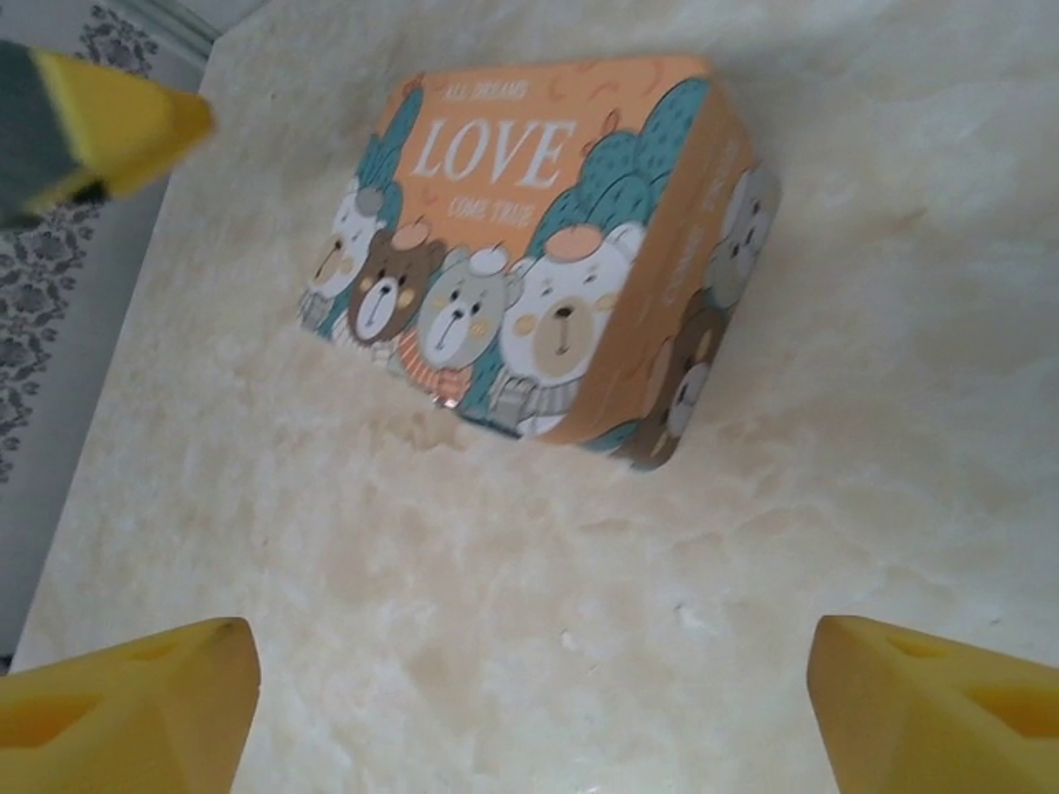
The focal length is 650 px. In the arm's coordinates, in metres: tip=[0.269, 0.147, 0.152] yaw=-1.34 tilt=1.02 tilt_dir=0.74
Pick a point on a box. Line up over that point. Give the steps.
Box: pixel (550, 230)
Spot straight below the gripper: (824, 655)
Gap right in the image ≈ -0.043 m
Gap up in the image ≈ 0.131 m
Image right, in the arm's axes = (cos(yaw), sin(yaw)) = (cos(-1.34), sin(-1.34)) = (0.229, -0.973)
Image up, in the arm's axes = (-sin(yaw), cos(yaw)) = (0.973, 0.229)
Move = gap right · image right + gap up · image up = -0.043 · (0.229, -0.973) + 0.131 · (0.973, 0.229) = (0.118, 0.072) m
Target = tip + move = (0.269, 0.147) + (0.118, 0.072) = (0.387, 0.219) m
Distance to move = √(0.118² + 0.072²) = 0.138 m
Already lined up (within 0.02 m)? 0.138 ≥ 0.02, so no
